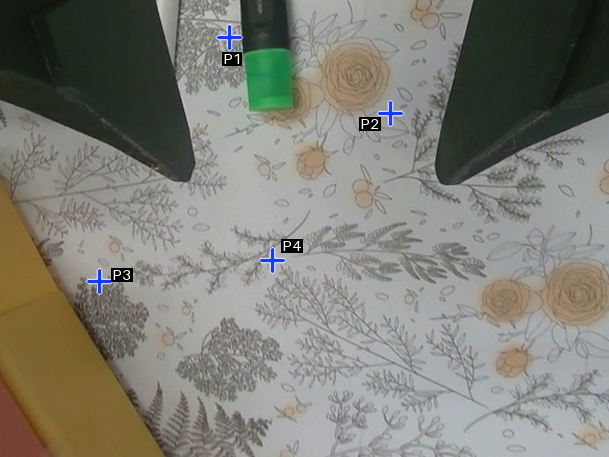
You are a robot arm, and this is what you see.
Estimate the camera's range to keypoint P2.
27.3 cm
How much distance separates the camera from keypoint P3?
32.4 cm
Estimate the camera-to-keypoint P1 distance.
28.1 cm
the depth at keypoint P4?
30.0 cm
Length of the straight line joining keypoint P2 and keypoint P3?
22.4 cm
